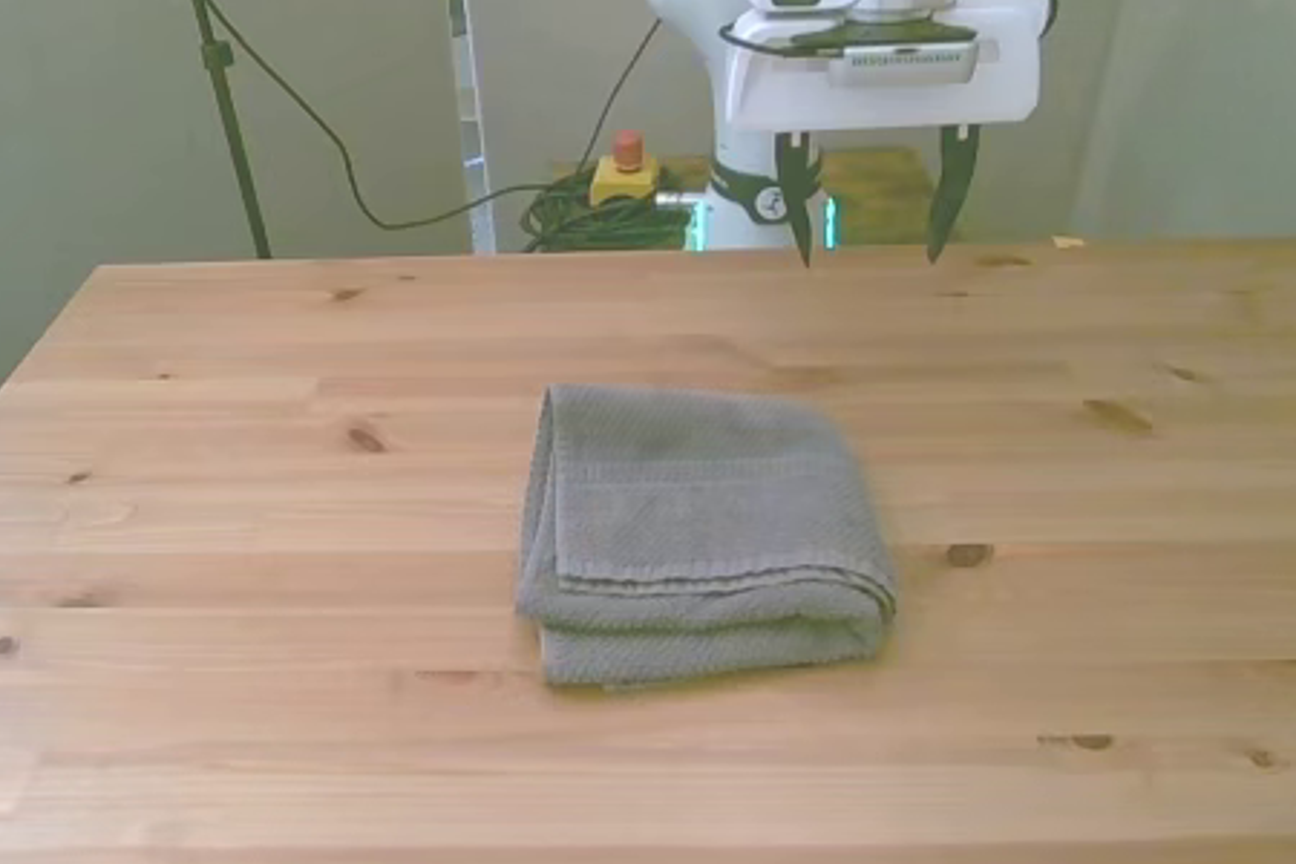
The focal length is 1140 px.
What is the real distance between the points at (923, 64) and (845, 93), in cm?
5.0
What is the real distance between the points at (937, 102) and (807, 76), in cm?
8.4
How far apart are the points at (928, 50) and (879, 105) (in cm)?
4.3
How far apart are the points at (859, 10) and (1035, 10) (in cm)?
11.3
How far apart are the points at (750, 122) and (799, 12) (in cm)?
7.6
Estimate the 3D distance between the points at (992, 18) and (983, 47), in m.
0.02
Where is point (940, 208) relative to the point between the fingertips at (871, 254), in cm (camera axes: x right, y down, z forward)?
3.9, -2.9, -2.8
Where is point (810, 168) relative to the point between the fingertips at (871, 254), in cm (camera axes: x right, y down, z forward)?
-4.9, -5.4, -3.8
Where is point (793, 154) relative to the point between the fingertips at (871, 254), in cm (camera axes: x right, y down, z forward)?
-6.1, -6.3, -4.2
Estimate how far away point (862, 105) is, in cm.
72.1
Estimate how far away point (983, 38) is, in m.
0.70
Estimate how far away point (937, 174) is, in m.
0.76
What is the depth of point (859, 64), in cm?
71.2
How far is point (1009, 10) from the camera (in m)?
0.69
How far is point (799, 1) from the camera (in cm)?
67.9
